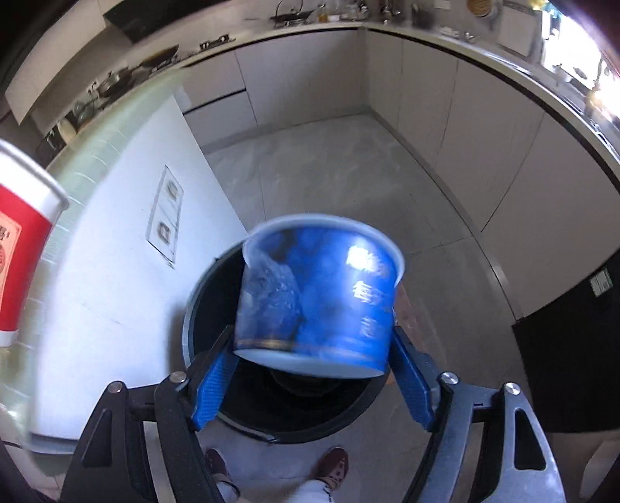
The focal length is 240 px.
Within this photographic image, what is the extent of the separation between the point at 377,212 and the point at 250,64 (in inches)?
48.55

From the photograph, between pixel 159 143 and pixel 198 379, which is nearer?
pixel 198 379

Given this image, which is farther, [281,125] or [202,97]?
[281,125]

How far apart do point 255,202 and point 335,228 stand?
1.265m

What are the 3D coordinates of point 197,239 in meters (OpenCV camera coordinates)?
(-0.255, -0.059, 0.481)

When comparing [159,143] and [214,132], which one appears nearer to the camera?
[159,143]

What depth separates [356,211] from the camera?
113.2cm

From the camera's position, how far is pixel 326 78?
1279 millimetres

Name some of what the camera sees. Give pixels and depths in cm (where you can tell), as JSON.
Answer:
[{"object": "bin", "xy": [187, 329], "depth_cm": 24.4}, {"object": "blue paper bowl", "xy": [318, 302], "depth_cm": 8.1}, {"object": "red cup", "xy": [19, 252]}]

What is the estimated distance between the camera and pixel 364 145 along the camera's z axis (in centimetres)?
137.5

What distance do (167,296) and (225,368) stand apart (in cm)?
29.7

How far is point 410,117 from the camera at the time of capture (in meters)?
1.072

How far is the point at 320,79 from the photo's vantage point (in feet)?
4.199

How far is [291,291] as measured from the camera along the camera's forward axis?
0.083 metres

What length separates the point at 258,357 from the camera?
8.8 centimetres

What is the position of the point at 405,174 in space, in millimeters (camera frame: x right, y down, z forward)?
(515, -516, 1204)

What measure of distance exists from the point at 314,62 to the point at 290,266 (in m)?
1.709

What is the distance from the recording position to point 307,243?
88 mm
